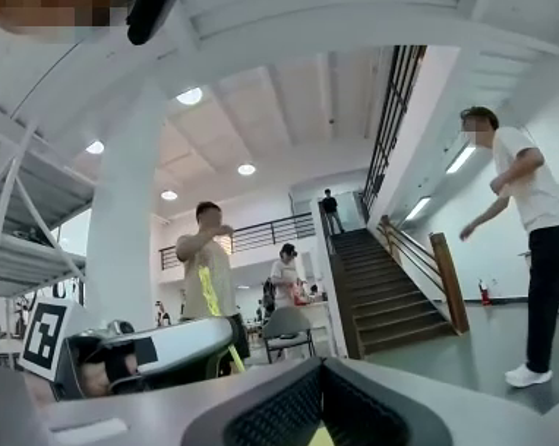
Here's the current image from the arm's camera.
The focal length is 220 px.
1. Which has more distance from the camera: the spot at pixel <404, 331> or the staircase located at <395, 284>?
The farther one is the staircase located at <395, 284>.
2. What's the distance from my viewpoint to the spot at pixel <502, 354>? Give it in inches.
Close to 38.5 inches.
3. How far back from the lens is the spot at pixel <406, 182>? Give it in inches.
126.4 inches, roughly.
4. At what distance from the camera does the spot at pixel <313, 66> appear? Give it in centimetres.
It's 497.0 centimetres away.
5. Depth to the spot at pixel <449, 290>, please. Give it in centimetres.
Estimated at 198.5 centimetres.
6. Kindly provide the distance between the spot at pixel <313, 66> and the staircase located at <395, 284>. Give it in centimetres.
Best guess: 537.0 centimetres.
